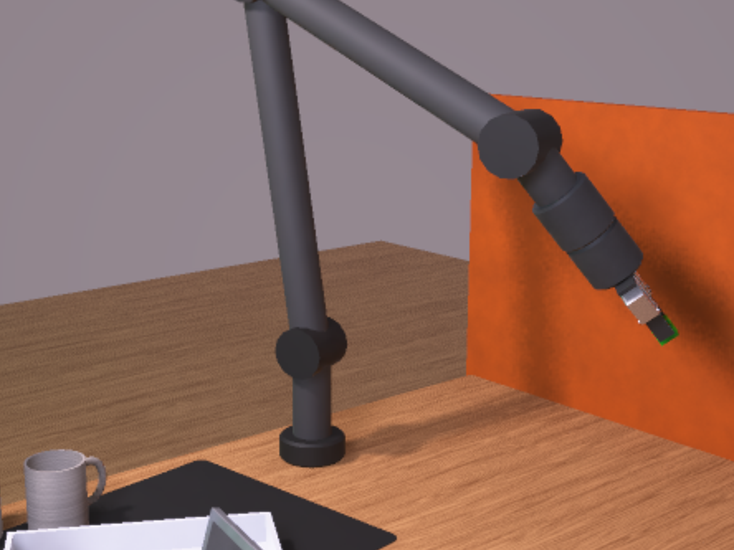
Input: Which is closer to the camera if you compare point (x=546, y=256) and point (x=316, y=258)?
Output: point (x=316, y=258)
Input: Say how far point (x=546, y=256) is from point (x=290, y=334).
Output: 0.49 m
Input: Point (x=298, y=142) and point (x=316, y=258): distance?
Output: 0.16 m
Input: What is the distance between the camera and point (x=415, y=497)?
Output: 1.53 m
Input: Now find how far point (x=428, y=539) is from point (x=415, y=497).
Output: 0.12 m
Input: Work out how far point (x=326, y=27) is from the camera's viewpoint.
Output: 1.45 m
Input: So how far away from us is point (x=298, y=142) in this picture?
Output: 1.57 m
